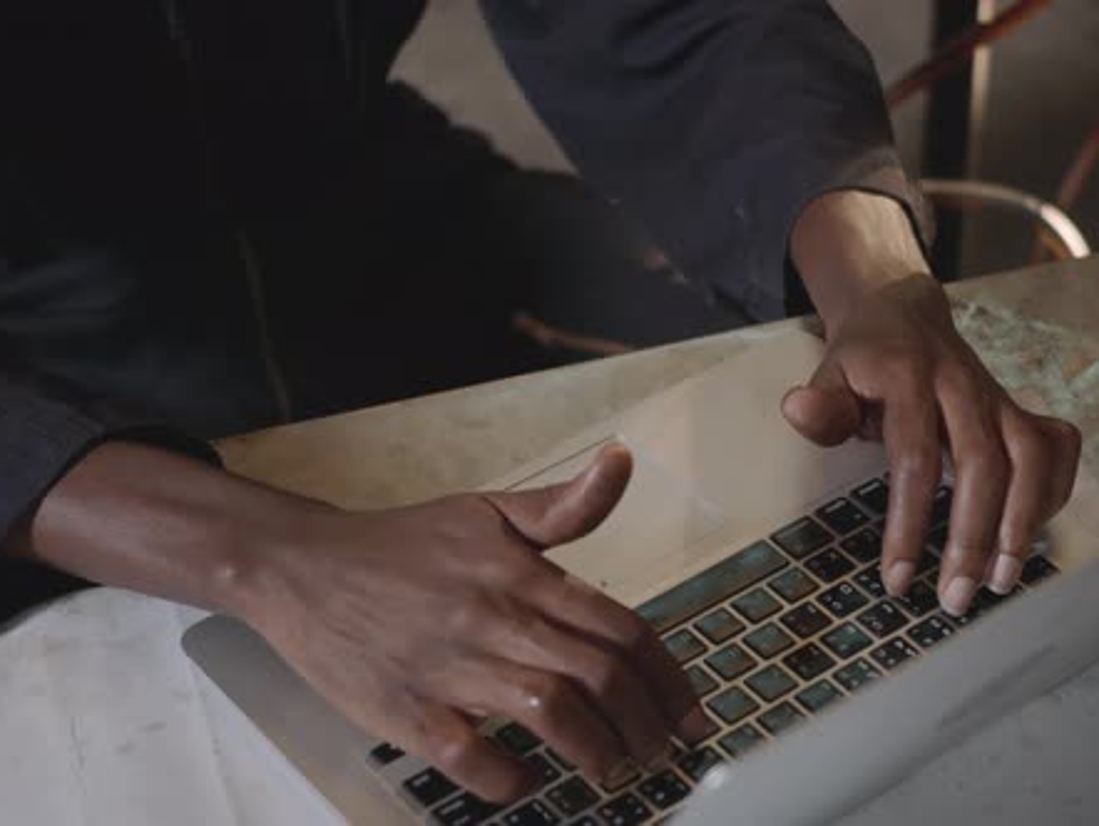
Input: Please tell me the depth of the laptop key near (712, 585) as seen from the camera.
A) 225 centimeters B) 408 centimeters C) 124 centimeters
Output: C
